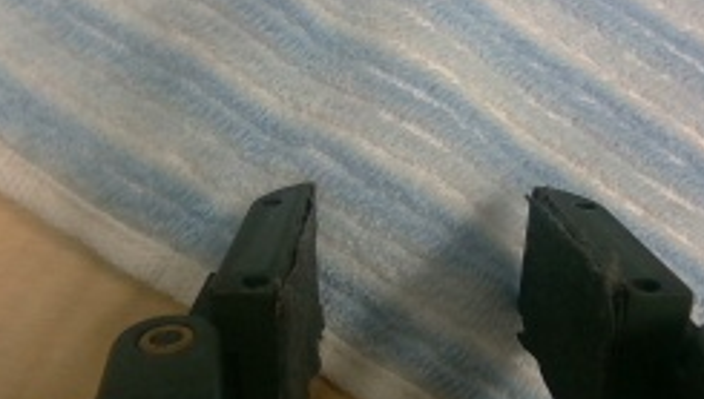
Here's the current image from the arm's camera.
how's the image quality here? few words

Soft, slightly blurry, low resolution

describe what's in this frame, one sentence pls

An open two-jaw gripper is held over a soft striped fabric lying on a tan surface.

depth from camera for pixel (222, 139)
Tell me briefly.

12.1 centimeters or so.

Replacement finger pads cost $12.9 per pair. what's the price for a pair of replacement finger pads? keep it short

$12.9 per pair

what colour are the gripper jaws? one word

Black

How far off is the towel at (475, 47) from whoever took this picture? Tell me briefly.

Somewhere near 12.8 centimeters.

